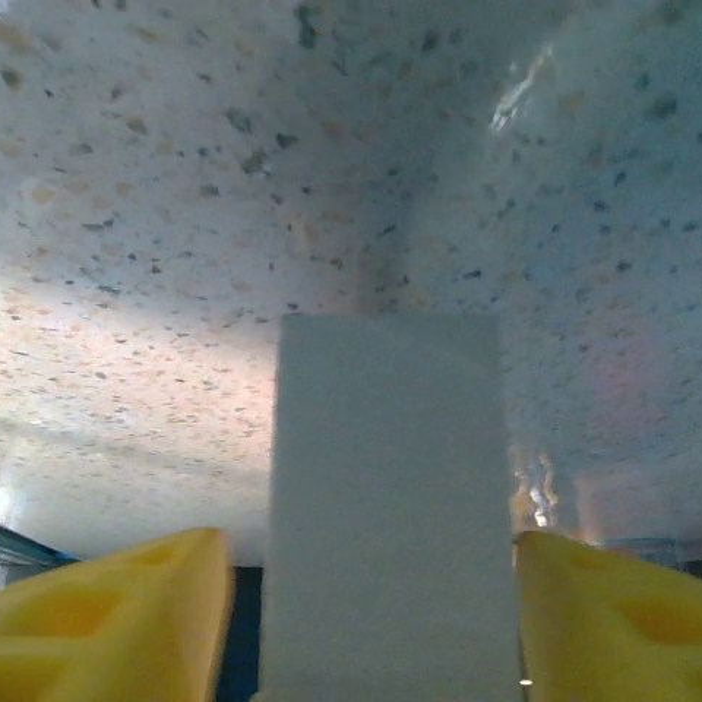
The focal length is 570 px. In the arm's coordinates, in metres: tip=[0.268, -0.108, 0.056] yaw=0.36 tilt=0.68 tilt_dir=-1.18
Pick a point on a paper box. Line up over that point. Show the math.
Paper box: pixel (386, 497)
Where the gripper would land: (361, 301)
Gap right in the image ~ 0.002 m
Gap up in the image ~ 0.015 m, ignoring height (the point only appears below the landing spot because of the viewpoint)
Image right, in the arm's axes = (cos(yaw), sin(yaw)) = (cos(0.36), sin(0.36)) = (0.936, 0.352)
Image up, in the arm's axes = (-sin(yaw), cos(yaw)) = (-0.352, 0.936)
Move = gap right * image right + gap up * image up = 0.002 * (0.936, 0.352) + 0.015 * (-0.352, 0.936) = (-0.003, 0.015) m
New position = tip + move = (0.268, -0.108) + (-0.003, 0.015) = (0.265, -0.093) m
Distance to move = sqrt((-0.003)**2 + 0.015**2) = 0.015 m
Lined up already (within 0.02 m)? 0.015 < 0.02, so yes
